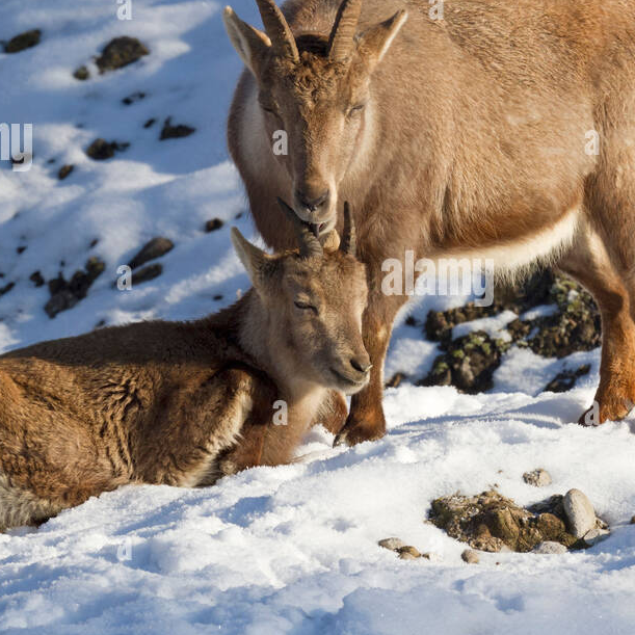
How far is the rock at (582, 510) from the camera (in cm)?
572.3
